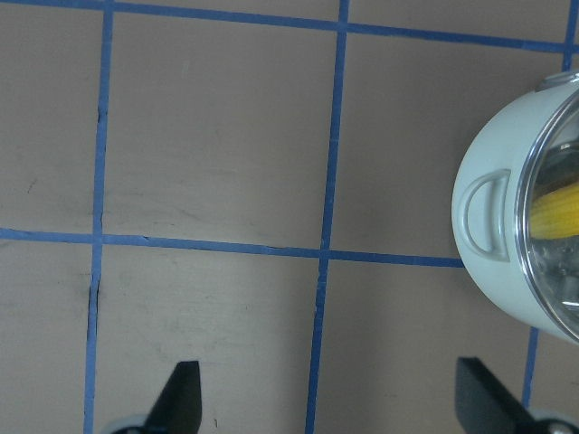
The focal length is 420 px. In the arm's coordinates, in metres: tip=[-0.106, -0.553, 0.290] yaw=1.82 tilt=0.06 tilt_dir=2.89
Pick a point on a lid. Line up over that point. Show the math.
Lid: at (547, 198)
Where the gripper would land: (296, 258)
Offset right in the picture ≈ 0.229 m
Offset up in the picture ≈ 0.060 m
Picture right, in the arm's axes = (cos(yaw), sin(yaw)) = (cos(1.82), sin(1.82)) = (-0.247, 0.969)
Picture up, in the arm's axes = (-sin(yaw), cos(yaw)) = (-0.969, -0.247)
Move = offset right × picture right + offset up × picture up = 0.229 × (-0.247, 0.969) + 0.060 × (-0.969, -0.247) = (-0.115, 0.207) m
Goal = tip + move = (-0.106, -0.553) + (-0.115, 0.207) = (-0.221, -0.346) m
Distance to move = √((-0.115)² + 0.207²) = 0.237 m
Lined up before the move (within 0.02 m)? 0.237 ≥ 0.02, so no
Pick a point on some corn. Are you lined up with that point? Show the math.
Corn: at (554, 221)
Where the gripper would land: (296, 258)
Offset right in the picture ≈ 0.228 m
Offset up in the picture ≈ 0.040 m
Picture right, in the arm's axes = (cos(yaw), sin(yaw)) = (cos(1.82), sin(1.82)) = (-0.247, 0.969)
Picture up, in the arm's axes = (-sin(yaw), cos(yaw)) = (-0.969, -0.247)
Move = offset right × picture right + offset up × picture up = 0.228 × (-0.247, 0.969) + 0.040 × (-0.969, -0.247) = (-0.095, 0.211) m
Goal = tip + move = (-0.106, -0.553) + (-0.095, 0.211) = (-0.201, -0.342) m
Distance to move = √((-0.095)² + 0.211²) = 0.231 m
Lined up (within 0.02 m)? 0.231 ≥ 0.02, so no
